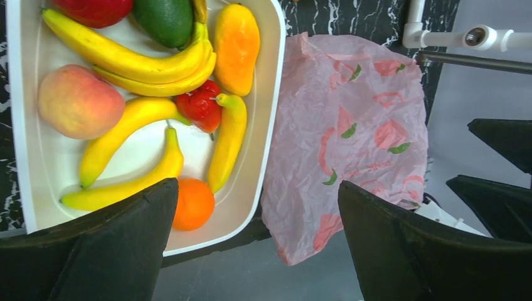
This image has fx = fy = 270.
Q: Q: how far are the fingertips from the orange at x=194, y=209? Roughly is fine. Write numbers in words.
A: Twenty-five centimetres.
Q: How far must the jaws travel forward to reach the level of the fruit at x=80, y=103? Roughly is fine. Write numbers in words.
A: Twelve centimetres.
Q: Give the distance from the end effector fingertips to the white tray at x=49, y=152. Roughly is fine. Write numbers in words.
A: Twenty-nine centimetres.
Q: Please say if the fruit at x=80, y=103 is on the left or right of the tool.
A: Left.
